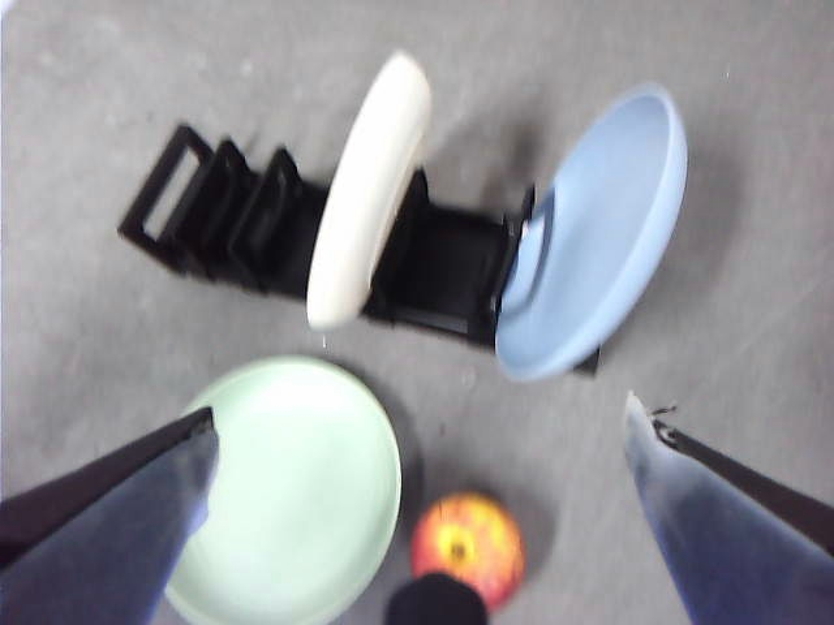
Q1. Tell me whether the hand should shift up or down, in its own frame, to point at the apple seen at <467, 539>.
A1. down

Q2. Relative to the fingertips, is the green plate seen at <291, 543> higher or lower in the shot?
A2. lower

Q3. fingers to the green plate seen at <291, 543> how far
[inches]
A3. 13.8

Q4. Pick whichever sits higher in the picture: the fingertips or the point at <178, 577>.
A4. the fingertips

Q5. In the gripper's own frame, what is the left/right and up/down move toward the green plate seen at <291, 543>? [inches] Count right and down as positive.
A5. -3.9, +9.7

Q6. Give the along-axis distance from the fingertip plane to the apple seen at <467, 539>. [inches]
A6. 6.5

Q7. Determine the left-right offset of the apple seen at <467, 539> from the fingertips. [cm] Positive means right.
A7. +2.5

